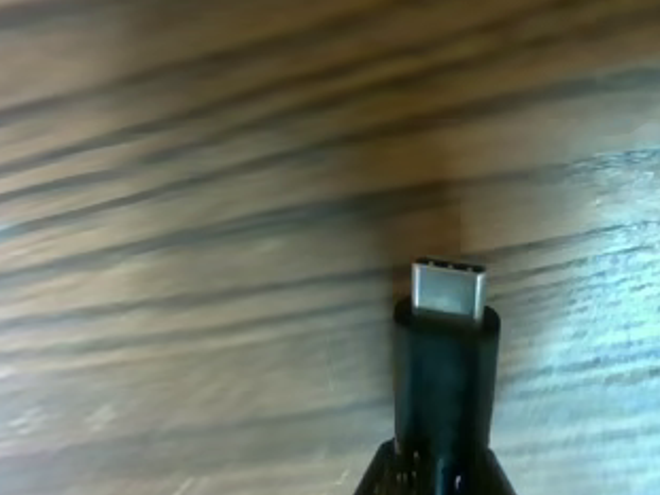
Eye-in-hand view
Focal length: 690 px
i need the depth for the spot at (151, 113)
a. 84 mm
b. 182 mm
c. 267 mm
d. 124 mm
a.
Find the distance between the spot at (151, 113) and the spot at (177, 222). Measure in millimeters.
15 mm
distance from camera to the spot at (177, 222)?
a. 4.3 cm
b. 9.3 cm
b.
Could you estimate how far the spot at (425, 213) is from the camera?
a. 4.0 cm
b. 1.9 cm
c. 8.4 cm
c.
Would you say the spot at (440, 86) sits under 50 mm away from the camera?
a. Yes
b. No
b.
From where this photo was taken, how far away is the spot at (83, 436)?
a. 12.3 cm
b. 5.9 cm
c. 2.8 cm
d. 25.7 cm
a.
